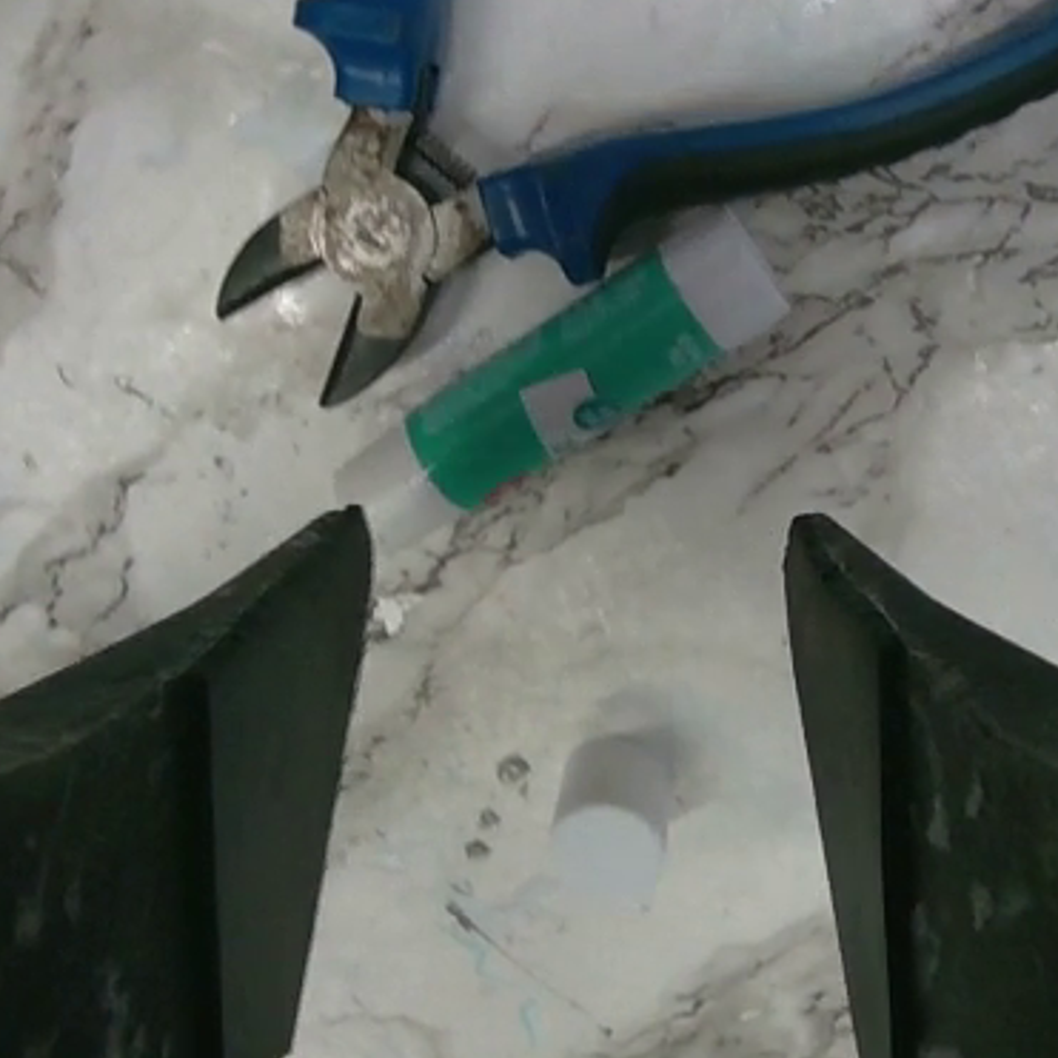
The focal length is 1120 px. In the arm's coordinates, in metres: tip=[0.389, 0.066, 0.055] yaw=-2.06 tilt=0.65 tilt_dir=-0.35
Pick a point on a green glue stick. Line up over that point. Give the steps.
Green glue stick: at (571, 386)
Going straight down, the gripper lands at: (612, 461)
Error right in the image ~ -0.004 m
Error up in the image ~ 0.017 m
Image right, in the arm's axes = (cos(yaw), sin(yaw)) = (cos(-2.06), sin(-2.06)) = (-0.470, -0.883)
Image up, in the arm's axes = (-sin(yaw), cos(yaw)) = (0.883, -0.470)
Move = error right * image right + error up * image up = -0.004 * (-0.470, -0.883) + 0.017 * (0.883, -0.470) = (0.017, -0.004) m
New position = tip + move = (0.389, 0.066) + (0.017, -0.004) = (0.406, 0.062) m
Distance to move = sqrt(0.017**2 + (-0.004)**2) = 0.017 m
Lined up already (within 0.02 m)? 0.017 < 0.02, so yes
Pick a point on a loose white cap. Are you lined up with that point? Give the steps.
Loose white cap: at (617, 805)
Going straight down, the gripper lands at: (612, 461)
Error right in the image ~ 0.002 m
Error up in the image ~ -0.055 m
Image right, in the arm's axes = (cos(yaw), sin(yaw)) = (cos(-2.06), sin(-2.06)) = (-0.470, -0.883)
Image up, in the arm's axes = (-sin(yaw), cos(yaw)) = (0.883, -0.470)
Move = error right * image right + error up * image up = 0.002 * (-0.470, -0.883) + (-0.055) * (0.883, -0.470) = (-0.050, 0.024) m
New position = tip + move = (0.389, 0.066) + (-0.050, 0.024) = (0.339, 0.090) m
Distance to move = sqrt((-0.050)**2 + 0.024**2) = 0.055 m
Lined up (within 0.02 m)? 0.055 >= 0.02, so no
